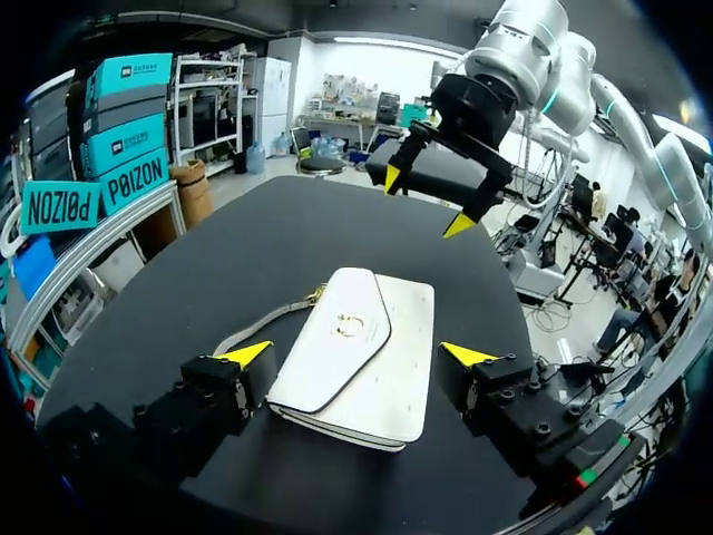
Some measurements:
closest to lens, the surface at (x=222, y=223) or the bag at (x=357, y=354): The bag at (x=357, y=354).
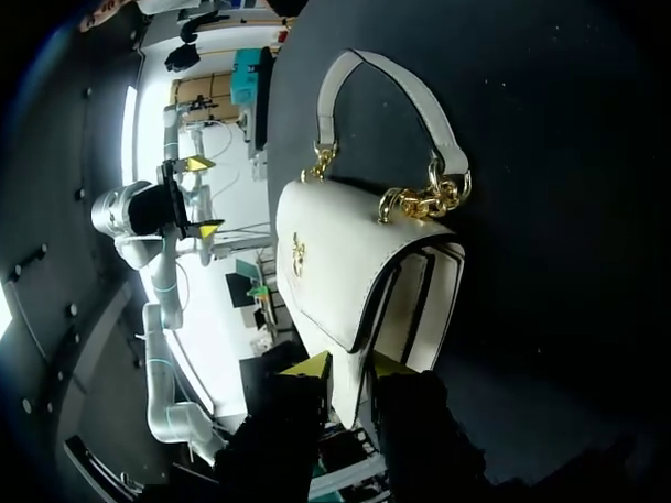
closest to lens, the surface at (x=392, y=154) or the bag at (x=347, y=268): The bag at (x=347, y=268).
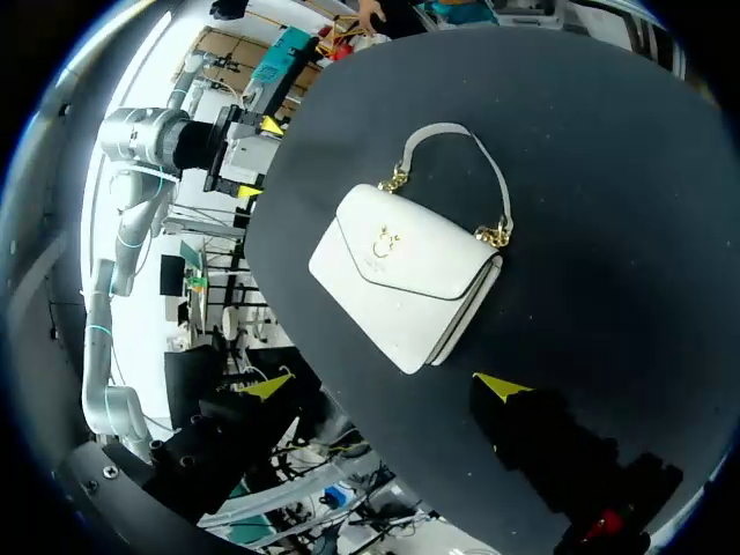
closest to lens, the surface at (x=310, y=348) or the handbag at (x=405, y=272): The handbag at (x=405, y=272).
